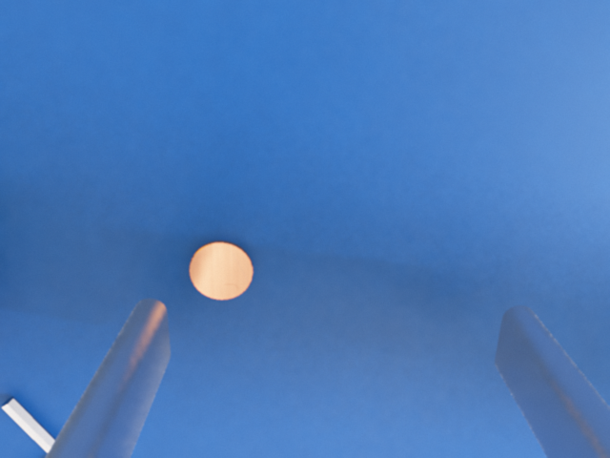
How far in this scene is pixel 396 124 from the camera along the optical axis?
0.14 m

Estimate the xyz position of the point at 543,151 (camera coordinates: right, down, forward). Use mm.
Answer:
(65, -21, 145)

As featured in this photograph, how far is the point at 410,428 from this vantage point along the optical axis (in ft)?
0.59

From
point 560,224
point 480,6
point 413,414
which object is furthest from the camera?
point 413,414

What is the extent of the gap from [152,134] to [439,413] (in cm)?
12.6

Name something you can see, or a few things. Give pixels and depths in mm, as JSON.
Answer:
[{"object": "coin", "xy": [221, 270], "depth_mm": 153}]

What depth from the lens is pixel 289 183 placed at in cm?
14.6

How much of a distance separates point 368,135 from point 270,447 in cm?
10.9

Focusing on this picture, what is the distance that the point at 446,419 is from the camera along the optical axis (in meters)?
0.18

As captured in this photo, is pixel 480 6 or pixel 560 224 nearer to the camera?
pixel 480 6

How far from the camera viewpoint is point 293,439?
0.588 feet

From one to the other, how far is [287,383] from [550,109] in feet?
0.36

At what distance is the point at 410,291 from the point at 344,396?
42mm

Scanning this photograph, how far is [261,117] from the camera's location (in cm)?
13.9

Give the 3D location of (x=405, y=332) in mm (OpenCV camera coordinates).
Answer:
(31, 32, 165)

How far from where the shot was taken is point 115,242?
0.495ft

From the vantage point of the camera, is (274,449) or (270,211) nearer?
(270,211)

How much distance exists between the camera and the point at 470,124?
0.466 feet
